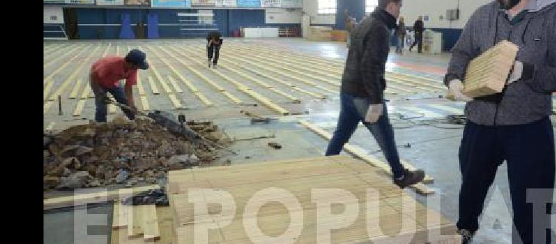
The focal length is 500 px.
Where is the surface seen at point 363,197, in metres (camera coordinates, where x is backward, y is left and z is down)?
(-2.68, -0.47, 0.41)

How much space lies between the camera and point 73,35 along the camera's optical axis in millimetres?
33627

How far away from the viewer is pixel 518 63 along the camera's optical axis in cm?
241

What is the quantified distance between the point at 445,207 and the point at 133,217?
263cm

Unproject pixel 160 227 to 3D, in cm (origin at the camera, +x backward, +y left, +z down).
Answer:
(-395, 90, 81)

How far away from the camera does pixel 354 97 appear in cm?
435

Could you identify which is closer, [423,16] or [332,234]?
[332,234]

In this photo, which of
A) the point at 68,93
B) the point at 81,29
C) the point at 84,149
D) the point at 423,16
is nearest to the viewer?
the point at 84,149

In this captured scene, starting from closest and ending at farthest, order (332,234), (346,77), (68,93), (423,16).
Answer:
(332,234) < (346,77) < (68,93) < (423,16)

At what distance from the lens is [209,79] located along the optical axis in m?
12.9

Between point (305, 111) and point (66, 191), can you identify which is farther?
point (305, 111)

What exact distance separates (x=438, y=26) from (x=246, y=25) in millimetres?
18924

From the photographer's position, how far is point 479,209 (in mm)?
3142

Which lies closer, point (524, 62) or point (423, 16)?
point (524, 62)

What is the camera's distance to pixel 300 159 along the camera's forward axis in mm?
3531

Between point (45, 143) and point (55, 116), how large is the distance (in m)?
3.08

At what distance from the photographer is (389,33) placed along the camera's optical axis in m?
4.09

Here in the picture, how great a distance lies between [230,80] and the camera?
1270 centimetres

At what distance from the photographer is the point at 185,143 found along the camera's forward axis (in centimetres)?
613

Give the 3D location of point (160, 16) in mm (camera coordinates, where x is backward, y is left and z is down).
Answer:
(-35201, 8088, -7313)

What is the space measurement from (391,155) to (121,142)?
3.10m

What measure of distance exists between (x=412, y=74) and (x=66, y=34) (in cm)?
2636

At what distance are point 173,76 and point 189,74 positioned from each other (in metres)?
0.52
